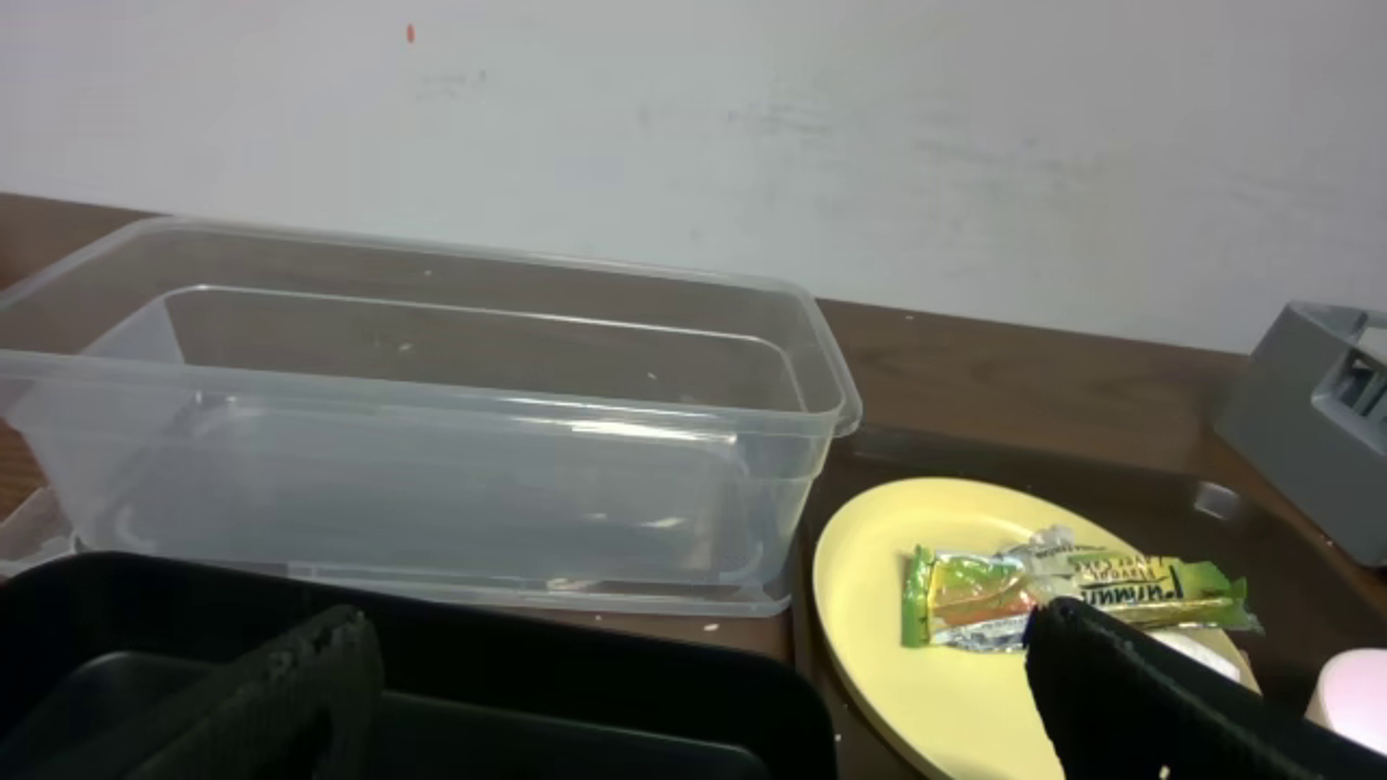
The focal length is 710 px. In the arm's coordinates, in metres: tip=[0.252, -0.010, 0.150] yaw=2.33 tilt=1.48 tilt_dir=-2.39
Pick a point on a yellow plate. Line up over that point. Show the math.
Yellow plate: pixel (911, 672)
Going straight down, the gripper lands: below the picture
Gap right in the picture ≈ 0.114 m
Gap up in the picture ≈ 0.123 m
Picture right, in the arm's axes = (cos(yaw), sin(yaw)) = (cos(2.33), sin(2.33)) = (-0.688, 0.725)
Picture up, in the arm's axes = (-sin(yaw), cos(yaw)) = (-0.725, -0.688)
Move = gap right * picture right + gap up * picture up = 0.114 * (-0.688, 0.725) + 0.123 * (-0.725, -0.688) = (-0.168, -0.002) m
Target = tip + move = (0.252, -0.010) + (-0.168, -0.002) = (0.084, -0.012) m
Distance to move = sqrt((-0.168)^2 + (-0.002)^2) = 0.168 m
Lined up before moving (within 0.02 m)? 0.168 >= 0.02, so no
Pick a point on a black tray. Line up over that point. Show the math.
Black tray: pixel (499, 672)
Going straight down, the gripper lands: below the picture
Gap right in the picture ≈ -0.046 m
Gap up in the picture ≈ 0.095 m
Picture right, in the arm's axes = (cos(yaw), sin(yaw)) = (cos(2.33), sin(2.33)) = (-0.688, 0.725)
Picture up, in the arm's axes = (-sin(yaw), cos(yaw)) = (-0.725, -0.688)
Move = gap right * picture right + gap up * picture up = -0.046 * (-0.688, 0.725) + 0.095 * (-0.725, -0.688) = (-0.037, -0.099) m
Target = tip + move = (0.252, -0.010) + (-0.037, -0.099) = (0.215, -0.109) m
Distance to move = sqrt((-0.037)^2 + (-0.099)^2) = 0.106 m
Lined up before moving (within 0.02 m)? 0.106 >= 0.02, so no
